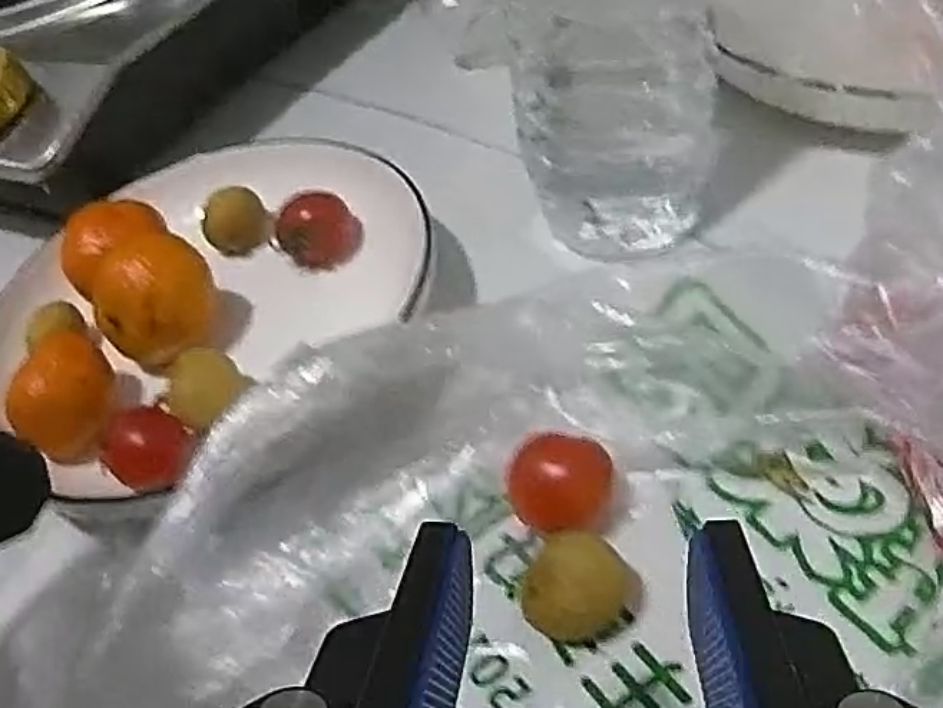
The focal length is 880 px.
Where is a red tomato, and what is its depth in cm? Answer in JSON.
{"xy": [558, 477], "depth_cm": 21.8}
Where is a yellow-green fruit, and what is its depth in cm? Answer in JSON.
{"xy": [579, 585], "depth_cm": 19.5}
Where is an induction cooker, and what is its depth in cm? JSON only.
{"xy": [202, 39], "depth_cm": 37.9}
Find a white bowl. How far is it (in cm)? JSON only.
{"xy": [820, 52], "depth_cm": 32.0}
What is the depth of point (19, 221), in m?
0.388
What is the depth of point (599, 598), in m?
0.196
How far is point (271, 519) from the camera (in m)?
0.210
